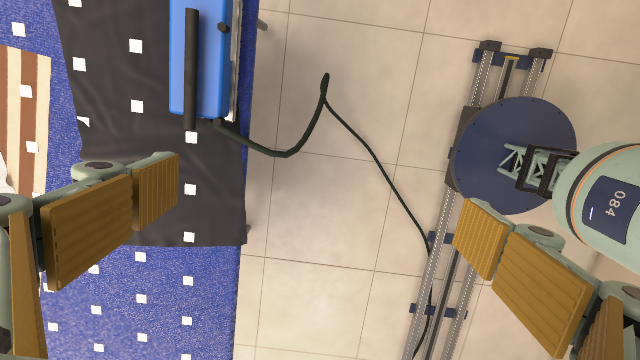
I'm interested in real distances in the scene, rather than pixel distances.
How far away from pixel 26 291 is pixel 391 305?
6.277 ft

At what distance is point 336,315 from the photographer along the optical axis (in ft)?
5.957

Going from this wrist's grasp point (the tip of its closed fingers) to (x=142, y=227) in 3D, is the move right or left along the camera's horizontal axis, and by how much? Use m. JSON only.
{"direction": "left", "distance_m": 0.090}

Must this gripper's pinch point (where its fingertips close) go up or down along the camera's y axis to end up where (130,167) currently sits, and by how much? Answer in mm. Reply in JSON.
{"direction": "up", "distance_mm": 19}

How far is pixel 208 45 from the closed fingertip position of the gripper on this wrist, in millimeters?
486

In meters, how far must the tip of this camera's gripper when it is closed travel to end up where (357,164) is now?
1.387

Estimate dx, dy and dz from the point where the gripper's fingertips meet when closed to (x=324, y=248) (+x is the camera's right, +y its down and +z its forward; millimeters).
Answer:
(24, 353, 1500)

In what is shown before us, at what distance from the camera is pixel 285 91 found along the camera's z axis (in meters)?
1.479

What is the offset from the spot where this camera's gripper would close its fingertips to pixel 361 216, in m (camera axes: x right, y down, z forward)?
(0.214, 0.176, 1.447)

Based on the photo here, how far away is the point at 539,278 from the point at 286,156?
24.86 inches

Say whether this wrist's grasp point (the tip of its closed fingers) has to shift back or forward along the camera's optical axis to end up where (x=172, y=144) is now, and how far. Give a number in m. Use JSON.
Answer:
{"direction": "forward", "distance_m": 0.489}

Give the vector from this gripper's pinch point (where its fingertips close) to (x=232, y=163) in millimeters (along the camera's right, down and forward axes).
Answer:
(-193, -49, 502)

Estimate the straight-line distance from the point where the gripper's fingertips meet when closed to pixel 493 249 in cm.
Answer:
9.9

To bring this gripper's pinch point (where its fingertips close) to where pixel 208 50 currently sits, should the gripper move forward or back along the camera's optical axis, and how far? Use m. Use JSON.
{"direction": "forward", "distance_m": 0.368}

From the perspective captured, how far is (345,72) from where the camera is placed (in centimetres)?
145.4

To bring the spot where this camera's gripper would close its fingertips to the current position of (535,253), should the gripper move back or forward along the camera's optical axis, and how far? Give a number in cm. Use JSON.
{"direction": "back", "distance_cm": 6.5}

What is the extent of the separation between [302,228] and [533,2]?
4.802 feet

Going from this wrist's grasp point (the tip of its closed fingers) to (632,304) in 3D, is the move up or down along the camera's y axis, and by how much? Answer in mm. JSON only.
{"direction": "down", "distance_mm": 27}

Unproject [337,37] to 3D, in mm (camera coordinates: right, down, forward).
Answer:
(78, -633, 1413)

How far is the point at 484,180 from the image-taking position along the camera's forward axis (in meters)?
1.318
